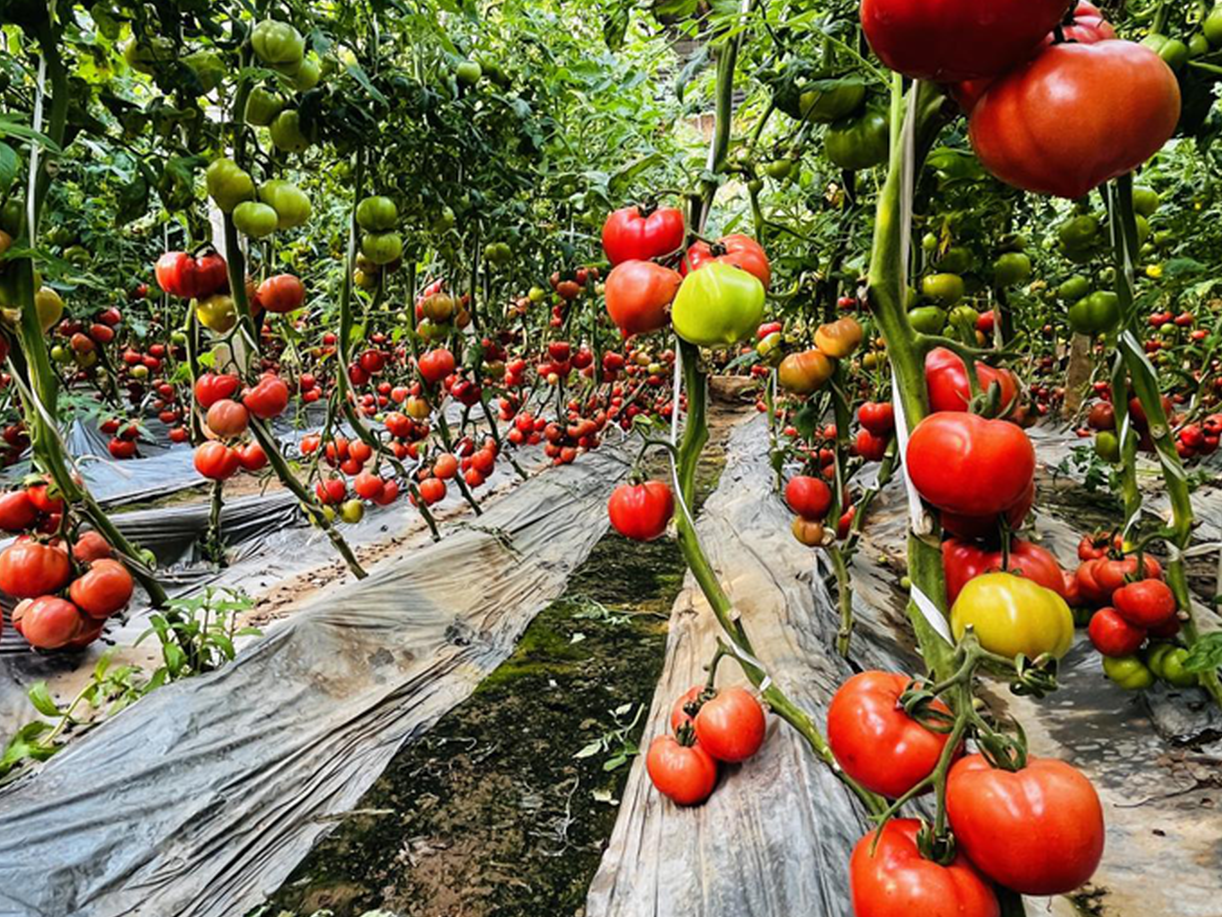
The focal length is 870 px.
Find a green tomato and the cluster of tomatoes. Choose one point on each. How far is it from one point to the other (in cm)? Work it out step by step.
Green tomato: at (717, 304), depth ≈ 63.8 cm
Cluster of tomatoes: at (978, 815), depth ≈ 44.0 cm
Offset across the image ≈ 30.1 cm
Depth offset = 63.8 − 44.0 = 19.8 cm
Distance = √(offset across the image² + depth offset²) = √(30.1² + 19.8²) = 36.0 cm
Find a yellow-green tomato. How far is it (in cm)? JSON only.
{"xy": [1012, 615], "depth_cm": 46.7}
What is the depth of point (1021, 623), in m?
0.464
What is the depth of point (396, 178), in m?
1.391
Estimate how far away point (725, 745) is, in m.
0.970
